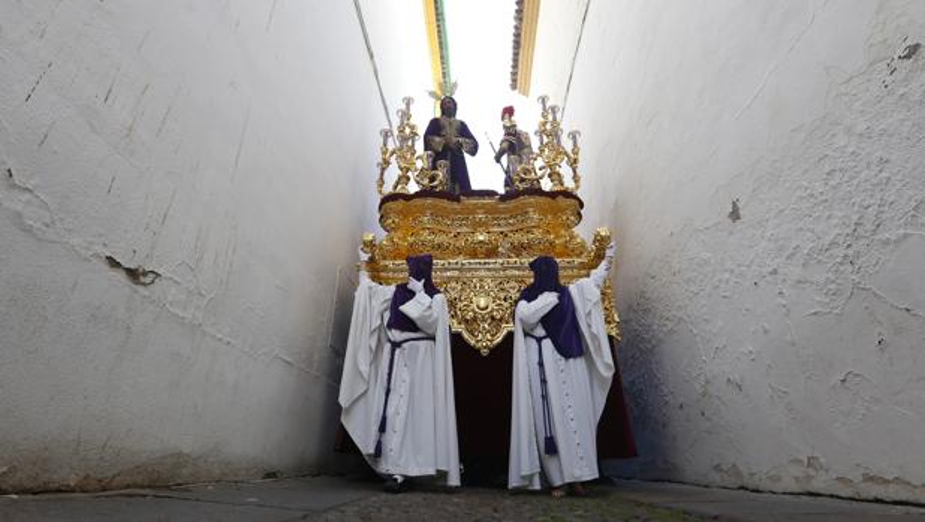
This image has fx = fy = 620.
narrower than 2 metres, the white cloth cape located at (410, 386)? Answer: Yes.
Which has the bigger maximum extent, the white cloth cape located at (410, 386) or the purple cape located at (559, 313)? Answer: white cloth cape
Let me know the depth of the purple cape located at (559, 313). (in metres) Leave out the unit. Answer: 4.7
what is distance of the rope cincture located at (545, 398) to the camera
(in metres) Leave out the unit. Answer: 4.4
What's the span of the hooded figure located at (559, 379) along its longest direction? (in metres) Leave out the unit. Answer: 1.7
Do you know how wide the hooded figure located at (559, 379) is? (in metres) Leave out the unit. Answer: 0.7
